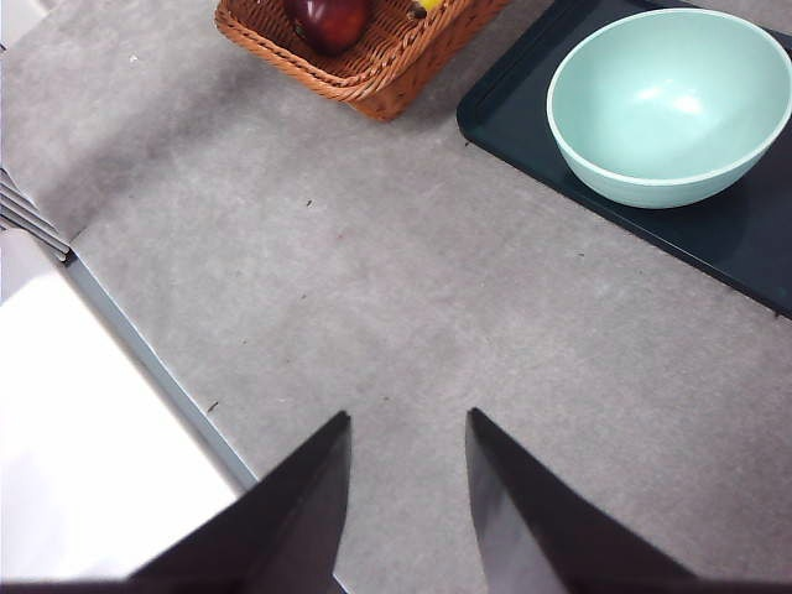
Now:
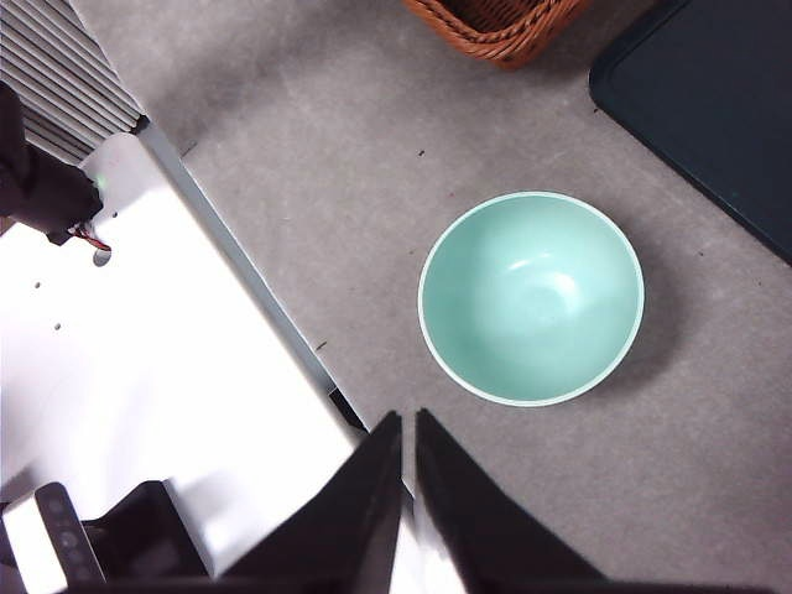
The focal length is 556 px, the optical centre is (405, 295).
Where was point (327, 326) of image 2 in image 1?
[218, 385]
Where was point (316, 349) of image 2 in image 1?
[207, 411]
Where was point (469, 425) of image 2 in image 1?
[374, 464]
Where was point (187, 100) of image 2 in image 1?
[78, 189]
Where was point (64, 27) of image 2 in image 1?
out of view
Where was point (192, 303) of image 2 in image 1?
[73, 385]
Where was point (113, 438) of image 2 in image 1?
out of view
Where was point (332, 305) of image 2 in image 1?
[224, 362]
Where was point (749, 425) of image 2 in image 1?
[657, 412]
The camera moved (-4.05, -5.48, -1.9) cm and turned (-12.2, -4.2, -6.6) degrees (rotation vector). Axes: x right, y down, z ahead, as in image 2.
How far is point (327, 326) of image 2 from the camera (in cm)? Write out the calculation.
In image 1: (218, 385)
Lens distortion: small
Corrected for the turn = (218, 385) rotated by (12.2, 4.2, 6.6) degrees = (262, 246)
Shift in y = 246 - 326 = -80 px
Pixels from centre = 246 - 295 = -49 px
Depth = (focal length × move down - pixels from centre × move ahead) / shift = (556 × (-5.48) - (-49) × (-1.9)) / (-80) = (-3046.88 - 93.1) / (-80) = -3139.98 / (-80) = 39.2 cm
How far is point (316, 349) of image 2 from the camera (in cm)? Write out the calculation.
In image 1: (207, 411)
Lens distortion: small
Corrected for the turn = (207, 411) rotated by (12.2, 4.2, 6.6) degrees = (250, 270)
Shift in y = 270 - 349 = -79 px
Pixels from centre = 270 - 295 = -25 px
Depth = (focal length × move down - pixels from centre × move ahead) / shift = (556 × (-5.48) - (-25) × (-1.9)) / (-79) = (-3046.88 - 47.5) / (-79) = -3094.38 / (-79) = 39.2 cm
